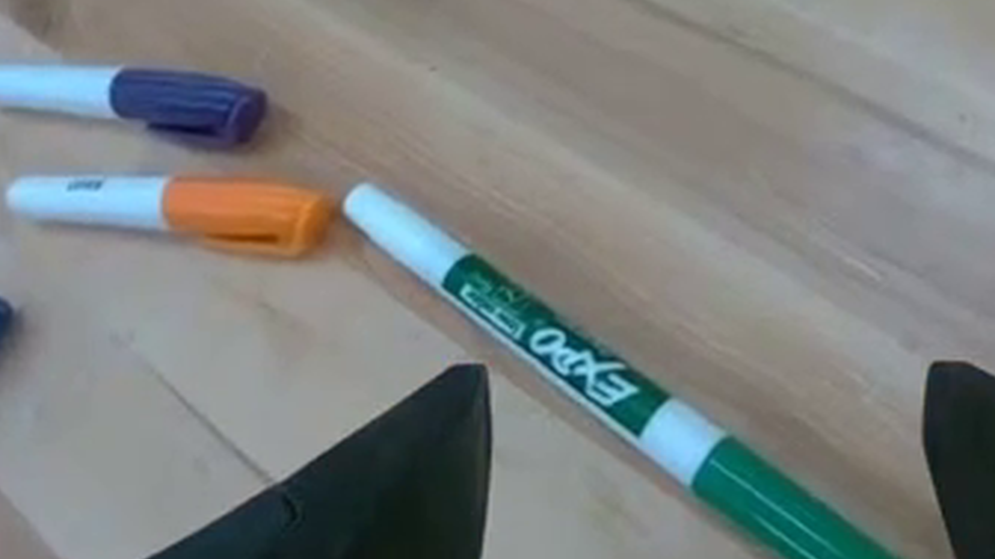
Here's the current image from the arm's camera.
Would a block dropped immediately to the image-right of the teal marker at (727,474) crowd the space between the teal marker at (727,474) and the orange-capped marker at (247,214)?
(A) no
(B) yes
(A) no
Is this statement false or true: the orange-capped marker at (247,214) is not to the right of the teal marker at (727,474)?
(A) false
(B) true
(B) true
